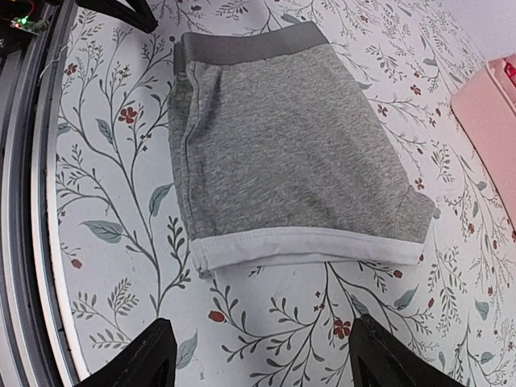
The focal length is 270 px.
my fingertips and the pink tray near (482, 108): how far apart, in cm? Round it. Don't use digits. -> thirty-three centimetres
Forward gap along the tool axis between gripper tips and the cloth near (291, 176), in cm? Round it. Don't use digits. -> twelve centimetres
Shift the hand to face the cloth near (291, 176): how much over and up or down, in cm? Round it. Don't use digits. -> two centimetres right / one centimetre up
